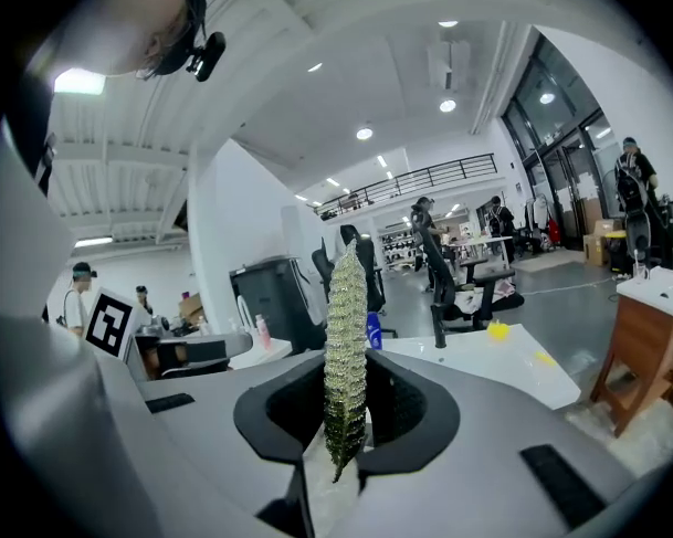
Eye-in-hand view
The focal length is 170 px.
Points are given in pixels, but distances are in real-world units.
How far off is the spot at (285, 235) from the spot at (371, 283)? roughly 1.72 metres
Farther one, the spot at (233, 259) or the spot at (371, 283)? the spot at (233, 259)
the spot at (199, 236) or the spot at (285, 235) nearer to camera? the spot at (199, 236)
